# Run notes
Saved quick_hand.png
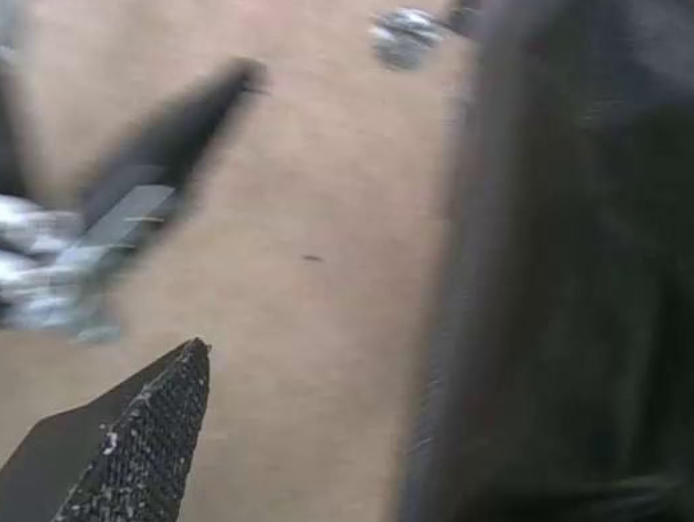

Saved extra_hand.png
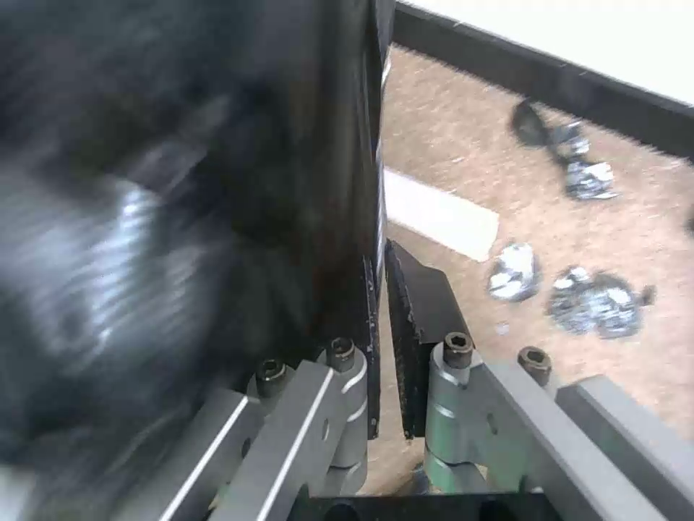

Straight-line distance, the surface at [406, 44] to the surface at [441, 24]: 0.06m.
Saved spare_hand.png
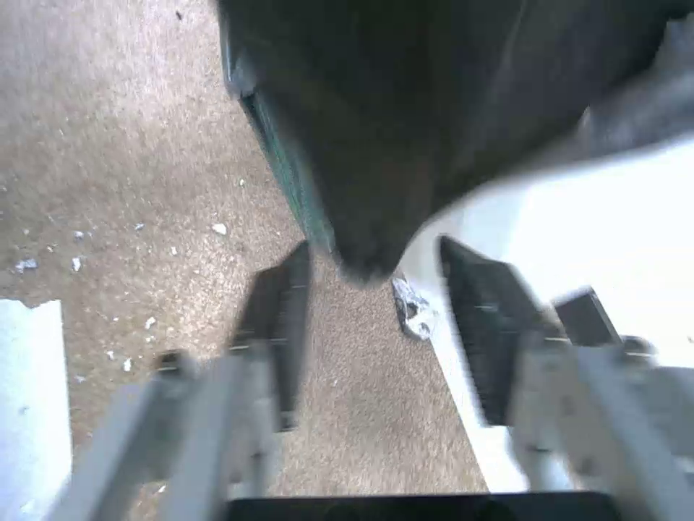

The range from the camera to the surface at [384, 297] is 0.40m.
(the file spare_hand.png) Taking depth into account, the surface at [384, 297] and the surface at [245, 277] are 0.16m apart.
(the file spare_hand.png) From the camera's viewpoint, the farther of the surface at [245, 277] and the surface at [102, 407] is the surface at [245, 277].
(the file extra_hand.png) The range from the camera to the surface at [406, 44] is 0.52m.
